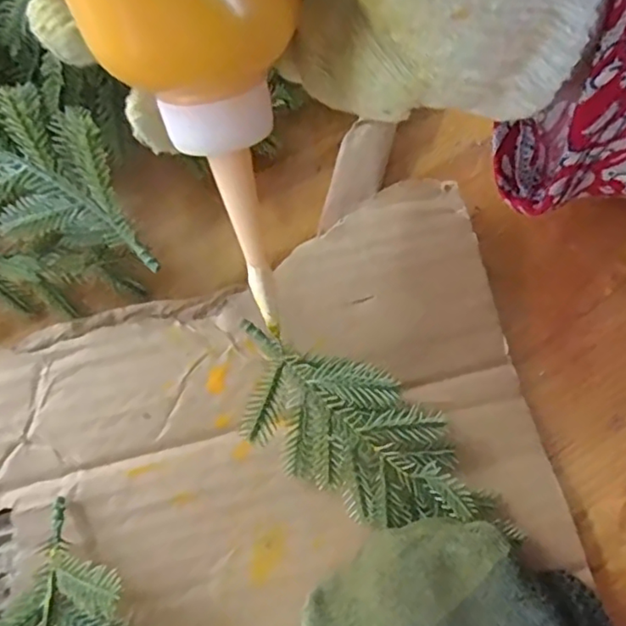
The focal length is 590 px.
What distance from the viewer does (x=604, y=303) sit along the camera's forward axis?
0.243 m

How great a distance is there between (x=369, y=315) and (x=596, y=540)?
12.2 centimetres

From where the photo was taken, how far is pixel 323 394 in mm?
216

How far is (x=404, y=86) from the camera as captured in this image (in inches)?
6.86

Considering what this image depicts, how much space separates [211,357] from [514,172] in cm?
14.6

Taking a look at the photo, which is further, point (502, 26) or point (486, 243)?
point (486, 243)

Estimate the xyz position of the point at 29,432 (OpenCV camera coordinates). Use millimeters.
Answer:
(-106, 45, 227)

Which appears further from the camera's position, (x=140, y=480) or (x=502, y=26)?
(x=140, y=480)

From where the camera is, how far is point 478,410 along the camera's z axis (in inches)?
8.83

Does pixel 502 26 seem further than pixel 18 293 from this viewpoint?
No

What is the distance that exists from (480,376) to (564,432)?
1.58 inches

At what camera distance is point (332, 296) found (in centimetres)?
23.8

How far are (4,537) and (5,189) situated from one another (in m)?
0.128

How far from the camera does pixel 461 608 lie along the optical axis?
6.65 inches

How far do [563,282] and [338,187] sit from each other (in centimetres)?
10.5

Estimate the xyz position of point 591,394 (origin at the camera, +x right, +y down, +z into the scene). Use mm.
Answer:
(113, 33, 230)

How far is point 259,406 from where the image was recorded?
0.683 feet

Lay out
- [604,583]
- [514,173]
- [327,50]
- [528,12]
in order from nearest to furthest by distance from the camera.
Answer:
1. [528,12]
2. [327,50]
3. [604,583]
4. [514,173]

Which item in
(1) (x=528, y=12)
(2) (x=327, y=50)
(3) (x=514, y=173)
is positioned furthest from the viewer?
(3) (x=514, y=173)

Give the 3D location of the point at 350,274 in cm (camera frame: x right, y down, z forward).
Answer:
(1.6, -1.5, 24.0)

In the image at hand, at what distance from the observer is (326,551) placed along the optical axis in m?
0.205

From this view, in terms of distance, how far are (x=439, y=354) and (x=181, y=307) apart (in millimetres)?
105

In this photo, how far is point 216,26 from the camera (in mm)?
146
